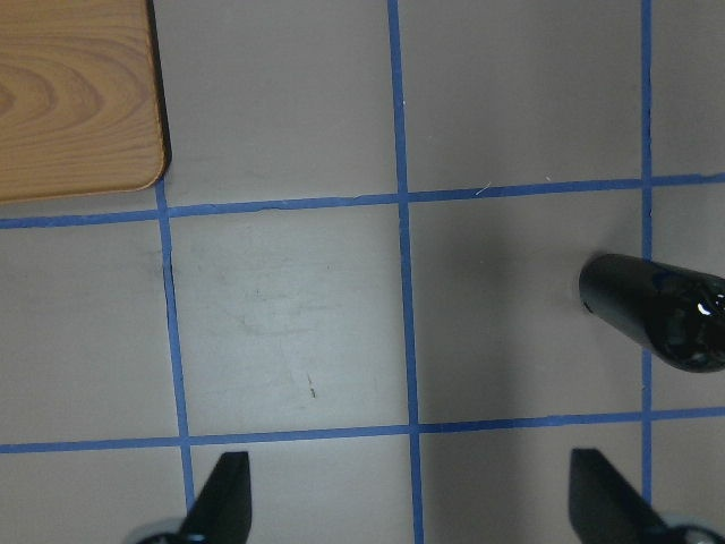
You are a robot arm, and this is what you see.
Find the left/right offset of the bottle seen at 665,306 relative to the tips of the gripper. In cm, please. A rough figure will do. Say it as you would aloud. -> Twenty centimetres to the right.
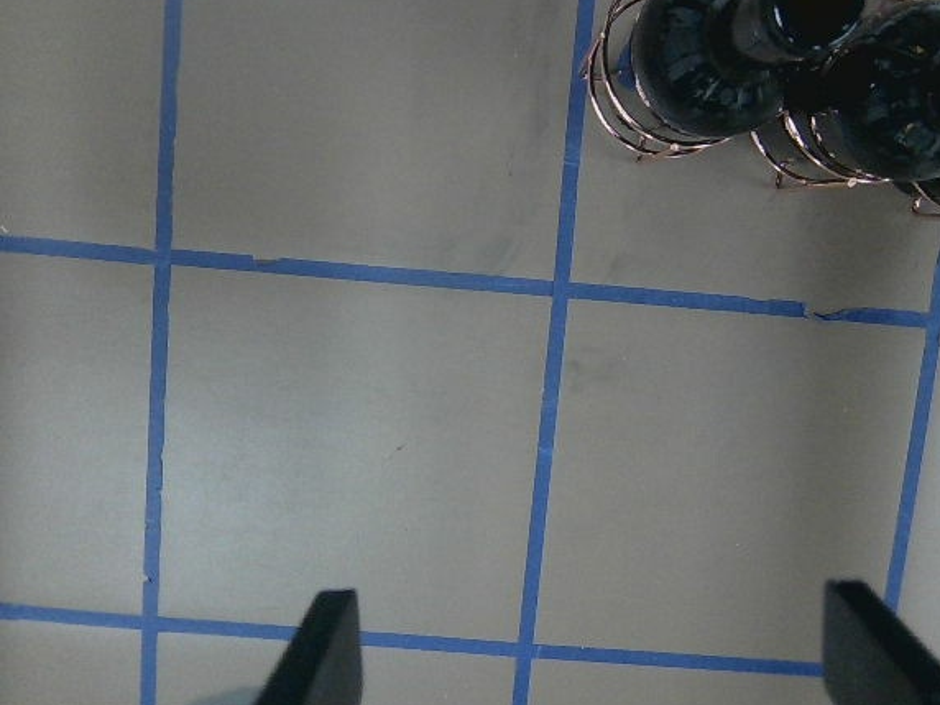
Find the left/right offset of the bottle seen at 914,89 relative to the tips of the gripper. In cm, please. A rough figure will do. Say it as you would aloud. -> Thirteen centimetres to the right.
